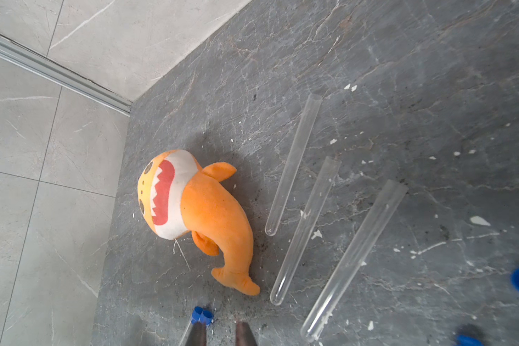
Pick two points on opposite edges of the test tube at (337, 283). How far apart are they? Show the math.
Physical span ≈ 15.4 cm
Edges: (304, 339), (398, 183)
Apparent span = sqrt((398 - 304)^2 + (339 - 183)^2) = 182 px
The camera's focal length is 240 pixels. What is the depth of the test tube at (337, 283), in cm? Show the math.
Depth = focal length * physical span / apparent span = 240 * 15.4 / 182 = 20.3 cm
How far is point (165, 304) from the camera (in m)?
0.40
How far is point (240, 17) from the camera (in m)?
0.40
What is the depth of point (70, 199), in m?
0.66
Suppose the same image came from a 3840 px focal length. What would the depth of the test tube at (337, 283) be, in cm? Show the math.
Depth = focal length * physical span / apparent span = 3840 * 15.4 / 182 = 324.9 cm
